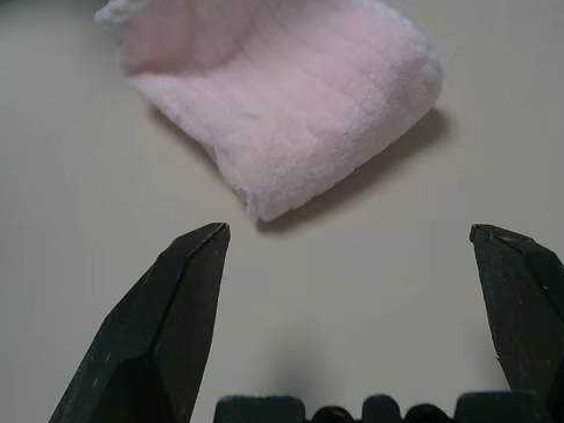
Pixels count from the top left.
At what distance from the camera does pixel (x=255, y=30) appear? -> 253mm
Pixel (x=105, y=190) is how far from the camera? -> 226mm
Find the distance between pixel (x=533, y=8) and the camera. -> 337mm
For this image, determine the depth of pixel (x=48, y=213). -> 217mm
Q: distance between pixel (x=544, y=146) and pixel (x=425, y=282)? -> 116mm
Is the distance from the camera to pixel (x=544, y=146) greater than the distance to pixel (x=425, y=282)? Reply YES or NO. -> YES
